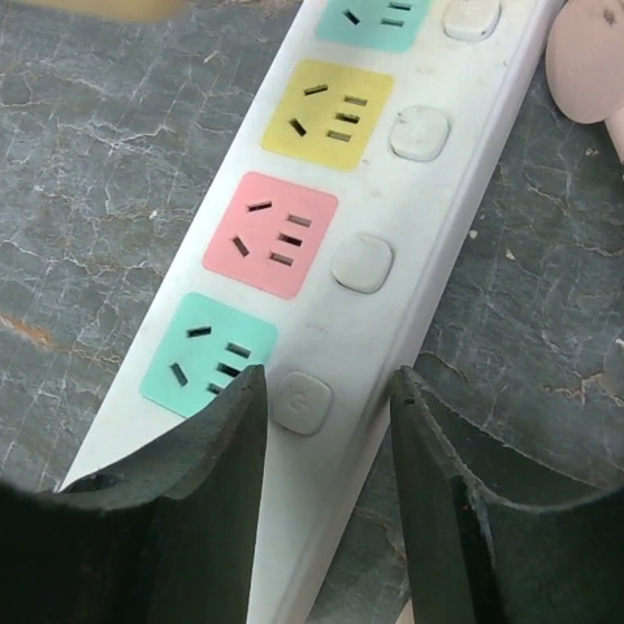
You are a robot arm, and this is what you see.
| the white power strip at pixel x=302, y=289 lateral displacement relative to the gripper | Left by 0.8 cm. |
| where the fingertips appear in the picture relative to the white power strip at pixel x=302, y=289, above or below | Below. |
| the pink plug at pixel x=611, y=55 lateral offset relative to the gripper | Right by 7.8 cm. |
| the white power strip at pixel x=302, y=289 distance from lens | 15.9 cm. |
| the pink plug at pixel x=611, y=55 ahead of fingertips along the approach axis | 7.1 cm. |
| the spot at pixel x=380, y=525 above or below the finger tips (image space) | Below. |
